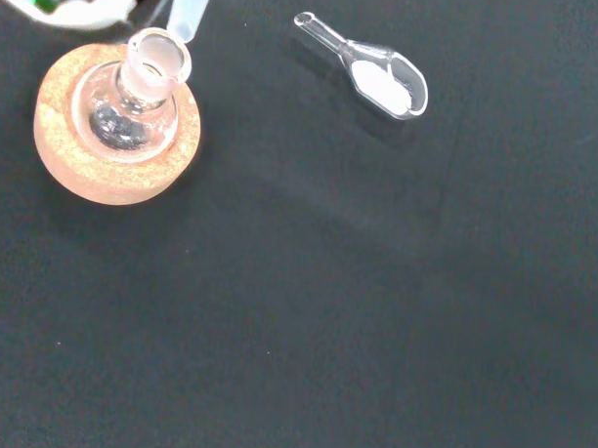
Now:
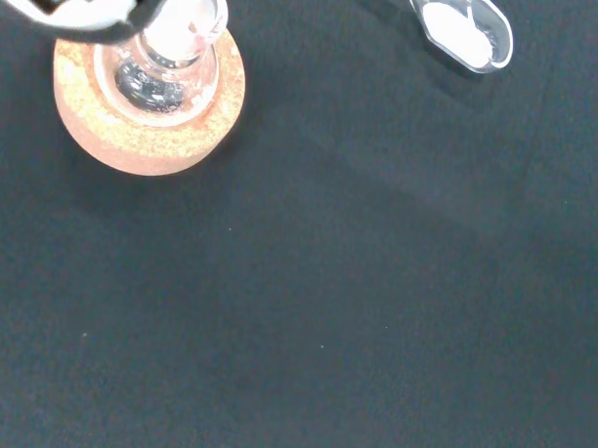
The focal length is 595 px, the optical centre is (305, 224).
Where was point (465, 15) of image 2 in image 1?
[386, 71]
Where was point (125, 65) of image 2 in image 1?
[99, 111]
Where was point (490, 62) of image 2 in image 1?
[408, 111]
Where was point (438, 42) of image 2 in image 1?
[365, 93]
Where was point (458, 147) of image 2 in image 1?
[384, 182]
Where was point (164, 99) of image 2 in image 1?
[131, 139]
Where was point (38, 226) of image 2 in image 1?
[18, 248]
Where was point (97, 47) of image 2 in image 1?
[74, 95]
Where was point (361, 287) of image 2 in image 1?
[301, 301]
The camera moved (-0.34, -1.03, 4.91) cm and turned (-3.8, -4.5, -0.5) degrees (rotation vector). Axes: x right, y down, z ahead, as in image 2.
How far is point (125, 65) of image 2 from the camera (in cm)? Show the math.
Same point in image 1: (99, 111)
Lens distortion: small
Without the rotation = (99, 111) rotated by (3.8, 4.5, 0.5) degrees = (149, 71)
Shift in x = 149 − 125 = 24 px
Pixels from centre = 149 − 305 = -156 px
Depth = (focal length × move right − pixels from centre × move ahead) / shift = (595 × (-0.34) − (-156) × 4.91) / 24 = (-202.3 − (-765.96)) / 24 = 563.66 / 24 = 23.5 cm
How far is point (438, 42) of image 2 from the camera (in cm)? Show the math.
Same point in image 1: (365, 93)
Lens distortion: small
Without the rotation = (365, 93) rotated by (3.8, 4.5, 0.5) degrees = (416, 50)
Shift in x = 416 − 438 = -22 px
Pixels from centre = 416 − 305 = 111 px
Depth = (focal length × move right − pixels from centre × move ahead) / shift = (595 × (-0.34) − 111 × 4.91) / (-22) = (-202.3 − 545.01) / (-22) = -747.31 / (-22) = 34.0 cm
